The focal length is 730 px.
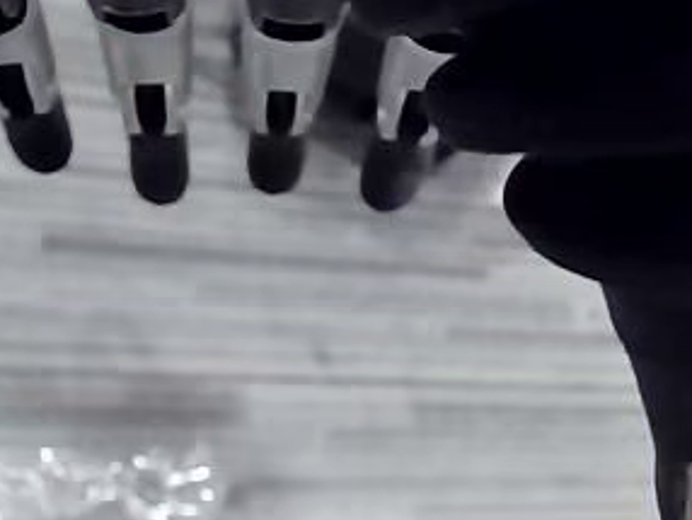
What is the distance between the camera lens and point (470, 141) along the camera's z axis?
72mm

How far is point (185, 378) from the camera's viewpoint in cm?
59.3

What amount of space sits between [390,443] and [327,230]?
0.202 meters

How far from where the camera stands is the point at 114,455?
0.550 metres

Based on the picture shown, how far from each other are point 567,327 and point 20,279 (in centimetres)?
52.3

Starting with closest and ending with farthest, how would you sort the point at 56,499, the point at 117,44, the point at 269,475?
1. the point at 117,44
2. the point at 56,499
3. the point at 269,475

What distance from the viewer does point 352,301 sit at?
0.678 meters

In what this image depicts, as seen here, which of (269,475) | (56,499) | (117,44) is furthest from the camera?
(269,475)

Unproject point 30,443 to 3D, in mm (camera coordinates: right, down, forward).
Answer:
(-245, 141, 527)

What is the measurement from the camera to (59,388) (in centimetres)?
54.9

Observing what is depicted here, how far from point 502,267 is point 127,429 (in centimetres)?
40.1

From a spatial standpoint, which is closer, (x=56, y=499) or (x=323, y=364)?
(x=56, y=499)

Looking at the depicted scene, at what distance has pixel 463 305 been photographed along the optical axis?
72.6cm

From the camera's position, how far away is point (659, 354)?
0.242 feet

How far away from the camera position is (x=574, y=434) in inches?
28.70

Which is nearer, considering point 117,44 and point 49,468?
point 117,44

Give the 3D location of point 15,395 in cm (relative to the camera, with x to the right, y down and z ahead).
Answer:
(-25.8, 10.4, 53.5)

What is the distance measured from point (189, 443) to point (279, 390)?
9.2 centimetres

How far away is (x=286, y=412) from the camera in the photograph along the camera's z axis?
61.7cm

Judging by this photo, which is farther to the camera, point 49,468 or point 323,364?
point 323,364

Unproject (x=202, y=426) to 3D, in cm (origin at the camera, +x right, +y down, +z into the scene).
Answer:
(-11.7, 13.7, 58.4)

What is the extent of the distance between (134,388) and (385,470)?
0.761 feet
